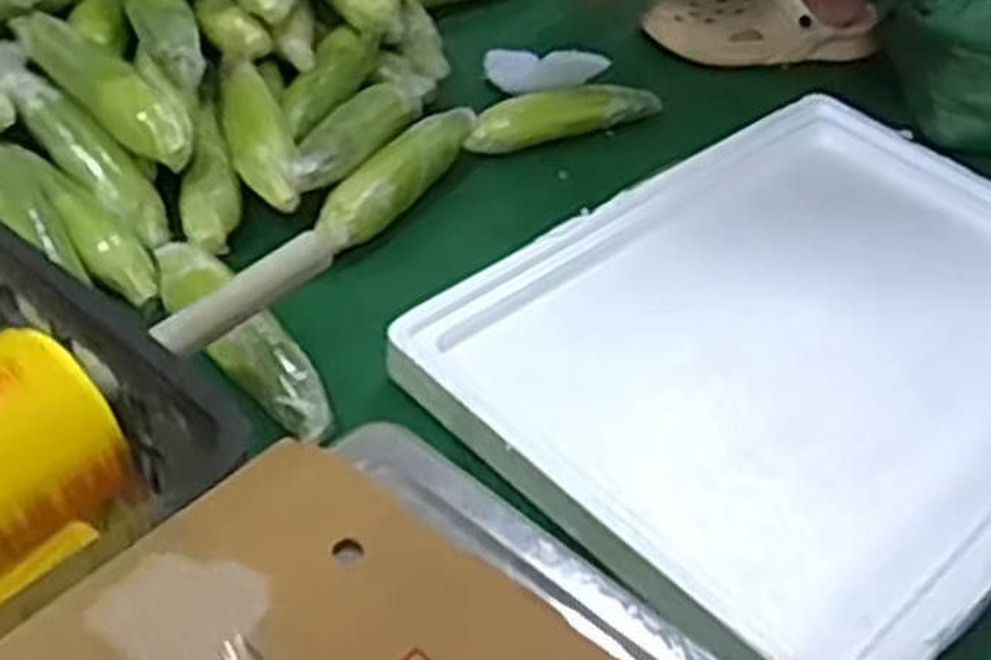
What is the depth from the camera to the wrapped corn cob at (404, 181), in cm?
108.3
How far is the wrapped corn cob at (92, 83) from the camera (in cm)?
104.4
